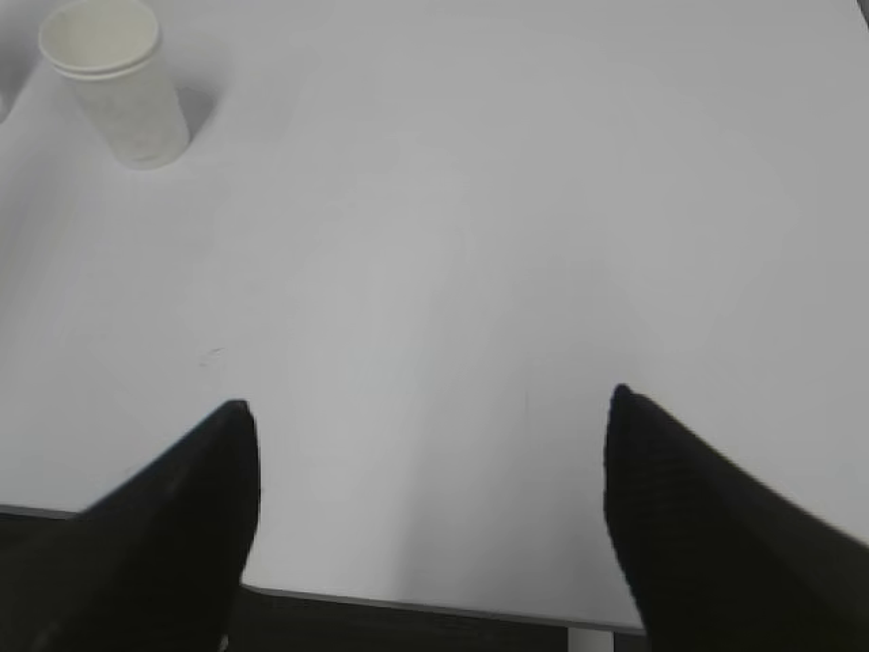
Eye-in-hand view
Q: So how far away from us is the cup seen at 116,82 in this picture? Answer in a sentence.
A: From the viewpoint of this photo, the cup seen at 116,82 is 39.7 cm away.
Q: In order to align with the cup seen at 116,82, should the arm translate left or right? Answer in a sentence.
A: The cup seen at 116,82 is positioned to the gripper's left.
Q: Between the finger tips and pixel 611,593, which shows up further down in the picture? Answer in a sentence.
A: Pixel 611,593 is further down in the picture.
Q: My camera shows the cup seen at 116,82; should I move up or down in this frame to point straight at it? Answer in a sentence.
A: To point straight at the cup seen at 116,82, the robot's hand shifts in its camera picture up.
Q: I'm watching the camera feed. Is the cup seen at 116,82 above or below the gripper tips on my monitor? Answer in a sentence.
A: In the image, the cup seen at 116,82 is above the gripper tips.
